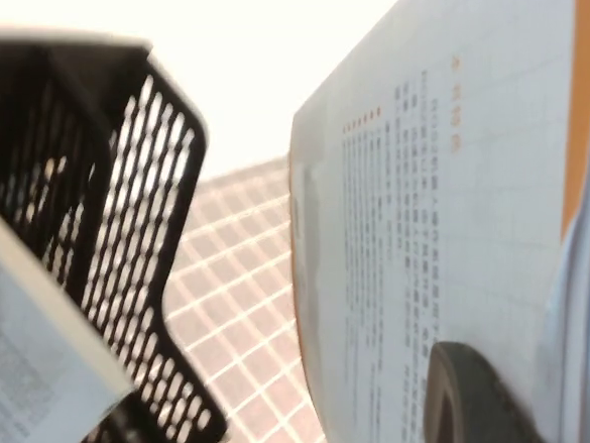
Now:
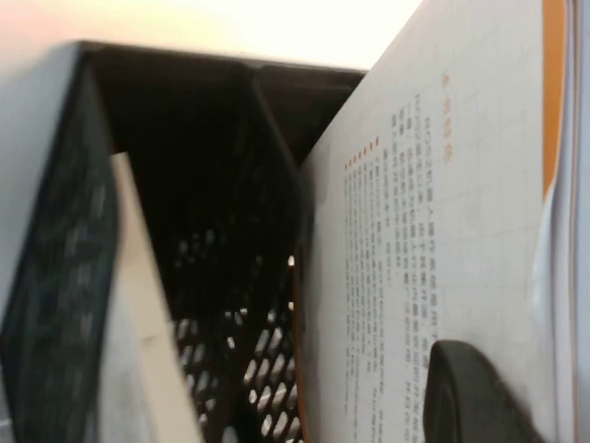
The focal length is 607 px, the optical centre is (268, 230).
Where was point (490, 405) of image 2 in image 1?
on the gripper
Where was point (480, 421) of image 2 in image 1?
on the gripper
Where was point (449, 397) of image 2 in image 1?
on the gripper
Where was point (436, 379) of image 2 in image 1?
on the gripper
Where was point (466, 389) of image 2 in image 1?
on the gripper
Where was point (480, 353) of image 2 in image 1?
on the gripper
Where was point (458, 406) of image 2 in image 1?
on the gripper
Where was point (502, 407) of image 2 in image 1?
on the gripper
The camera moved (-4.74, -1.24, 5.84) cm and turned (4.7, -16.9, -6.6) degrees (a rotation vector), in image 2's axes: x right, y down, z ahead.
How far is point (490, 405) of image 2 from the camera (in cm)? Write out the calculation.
Match in image 1: it moves with the camera, so can't triangulate
Estimated depth ~ 8.6 cm
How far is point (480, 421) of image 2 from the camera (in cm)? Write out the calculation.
Match in image 1: it moves with the camera, so can't triangulate
Estimated depth ~ 8.1 cm
